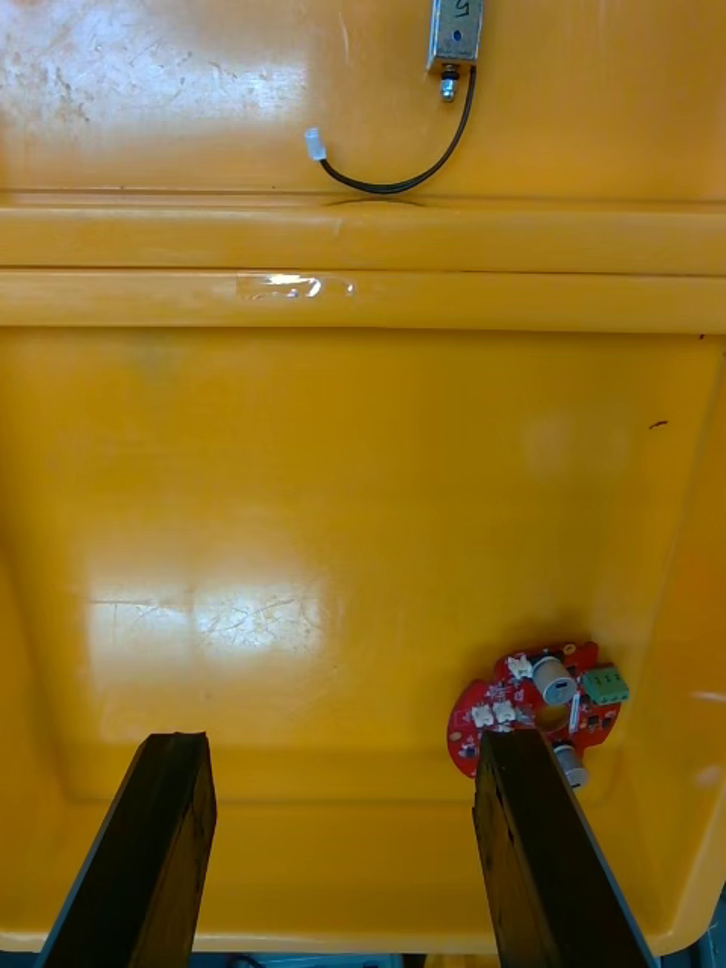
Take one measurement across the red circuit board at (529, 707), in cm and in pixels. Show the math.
Physical span ~ 7.1 cm
Opposite edges: (448, 723), (587, 696)
Apparent span = sqrt((587 - 448)**2 + (723 - 696)**2) = 142 px
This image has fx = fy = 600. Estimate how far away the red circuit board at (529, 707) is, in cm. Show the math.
Distance from the camera = focal length * physical span / apparent span = 600 * 7.1 / 142 = 30.0 cm
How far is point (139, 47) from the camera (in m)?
0.190
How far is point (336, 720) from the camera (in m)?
0.302
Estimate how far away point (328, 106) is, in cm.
19.7
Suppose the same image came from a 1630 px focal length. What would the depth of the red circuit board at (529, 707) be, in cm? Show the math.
Distance from the camera = focal length * physical span / apparent span = 1630 * 7.1 / 142 = 81.5 cm
